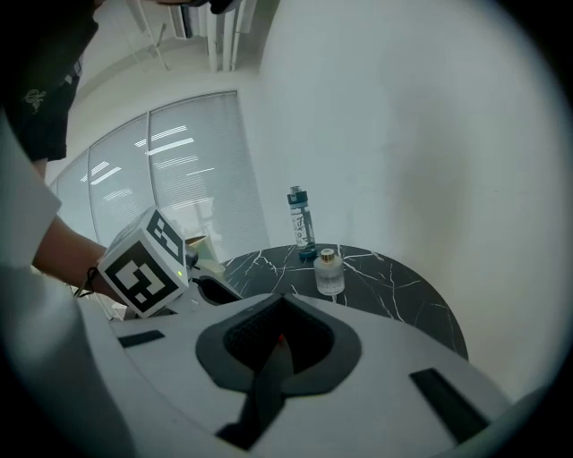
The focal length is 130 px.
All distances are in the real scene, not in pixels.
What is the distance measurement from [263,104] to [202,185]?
1022 millimetres

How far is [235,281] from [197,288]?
30.3 centimetres

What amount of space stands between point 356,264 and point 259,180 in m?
1.272

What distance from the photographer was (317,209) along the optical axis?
815 millimetres

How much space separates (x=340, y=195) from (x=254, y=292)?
1.809ft

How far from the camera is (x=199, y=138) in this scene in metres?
1.137

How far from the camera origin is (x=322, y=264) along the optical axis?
0.950 ft

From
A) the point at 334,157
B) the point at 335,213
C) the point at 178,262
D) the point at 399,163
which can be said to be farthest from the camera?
the point at 335,213

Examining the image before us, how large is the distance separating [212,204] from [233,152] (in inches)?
23.25

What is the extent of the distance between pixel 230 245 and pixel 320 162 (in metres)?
1.197

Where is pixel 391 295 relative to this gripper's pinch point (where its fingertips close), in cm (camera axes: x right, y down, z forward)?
(23.5, 9.3, 12.0)

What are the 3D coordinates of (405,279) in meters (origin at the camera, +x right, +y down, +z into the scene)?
(0.292, 0.126, 0.252)

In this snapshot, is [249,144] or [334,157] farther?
[249,144]

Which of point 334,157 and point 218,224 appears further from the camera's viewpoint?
point 218,224

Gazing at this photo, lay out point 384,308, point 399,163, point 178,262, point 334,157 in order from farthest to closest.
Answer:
point 334,157, point 399,163, point 384,308, point 178,262

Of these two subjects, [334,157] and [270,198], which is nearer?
[334,157]

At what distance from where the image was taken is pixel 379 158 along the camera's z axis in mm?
382

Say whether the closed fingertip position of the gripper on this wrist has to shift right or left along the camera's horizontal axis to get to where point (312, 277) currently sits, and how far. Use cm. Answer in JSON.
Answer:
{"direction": "right", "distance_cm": 8.7}

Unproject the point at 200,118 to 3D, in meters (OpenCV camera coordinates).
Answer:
(-0.922, -1.203, 1.098)

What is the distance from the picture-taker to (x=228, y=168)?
1285 millimetres

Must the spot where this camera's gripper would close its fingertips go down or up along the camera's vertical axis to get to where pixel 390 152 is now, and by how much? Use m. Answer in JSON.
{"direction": "up", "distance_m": 0.297}

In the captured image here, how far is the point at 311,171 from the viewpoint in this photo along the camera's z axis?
769 millimetres

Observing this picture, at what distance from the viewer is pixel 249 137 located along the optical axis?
1274mm

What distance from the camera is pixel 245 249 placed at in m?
1.455

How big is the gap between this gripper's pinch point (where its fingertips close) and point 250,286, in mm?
322

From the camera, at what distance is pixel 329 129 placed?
538 mm

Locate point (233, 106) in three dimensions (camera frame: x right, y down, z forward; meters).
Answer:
(-0.589, -1.380, 1.176)
